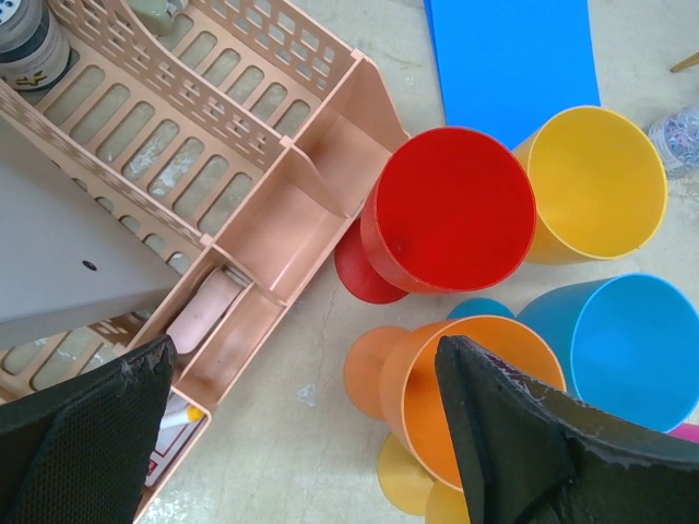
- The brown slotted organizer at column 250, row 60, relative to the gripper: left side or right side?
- Left
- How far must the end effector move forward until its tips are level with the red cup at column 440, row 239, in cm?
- Around 12.9 cm
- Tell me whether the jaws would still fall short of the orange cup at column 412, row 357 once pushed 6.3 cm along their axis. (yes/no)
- No
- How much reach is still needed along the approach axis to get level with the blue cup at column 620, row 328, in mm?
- Around 81 mm
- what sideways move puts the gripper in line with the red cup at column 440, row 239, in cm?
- 7.0 cm to the right
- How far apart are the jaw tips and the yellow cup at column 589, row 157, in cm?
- Around 22.6 cm
